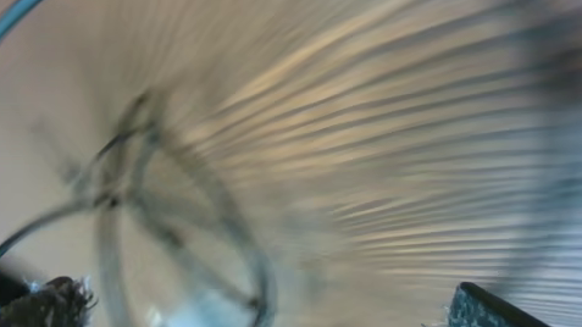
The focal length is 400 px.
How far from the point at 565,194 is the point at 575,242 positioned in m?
0.02

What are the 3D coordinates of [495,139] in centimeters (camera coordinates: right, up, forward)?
(6.1, 0.7, 12.0)

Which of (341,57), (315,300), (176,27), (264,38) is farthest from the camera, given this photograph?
(315,300)

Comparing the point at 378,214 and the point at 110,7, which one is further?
the point at 110,7

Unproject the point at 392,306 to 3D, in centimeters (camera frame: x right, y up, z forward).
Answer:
(5.1, -7.3, 20.4)

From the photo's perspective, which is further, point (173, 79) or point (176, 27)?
point (173, 79)

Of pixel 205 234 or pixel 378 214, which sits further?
pixel 205 234

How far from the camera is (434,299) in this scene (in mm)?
179

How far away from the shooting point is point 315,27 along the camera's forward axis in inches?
5.61

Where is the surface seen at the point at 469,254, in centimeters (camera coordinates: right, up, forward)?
(6.6, -3.4, 15.1)

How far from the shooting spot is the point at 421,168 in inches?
5.70

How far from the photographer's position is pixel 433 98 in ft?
0.41

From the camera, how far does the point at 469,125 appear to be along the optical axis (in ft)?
0.41

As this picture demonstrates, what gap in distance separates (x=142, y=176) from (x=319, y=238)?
23.1 cm

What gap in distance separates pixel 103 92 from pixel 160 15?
0.504 ft

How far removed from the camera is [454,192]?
140 mm

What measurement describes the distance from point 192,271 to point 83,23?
27.3cm

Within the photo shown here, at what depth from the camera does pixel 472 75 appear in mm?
114

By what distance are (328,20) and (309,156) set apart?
0.219ft

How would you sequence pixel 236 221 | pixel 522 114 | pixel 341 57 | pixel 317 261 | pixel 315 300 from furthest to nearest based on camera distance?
1. pixel 236 221
2. pixel 315 300
3. pixel 317 261
4. pixel 341 57
5. pixel 522 114

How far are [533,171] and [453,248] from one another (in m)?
0.05

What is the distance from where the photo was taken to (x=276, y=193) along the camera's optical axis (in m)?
0.22

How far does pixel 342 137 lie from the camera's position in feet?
0.54
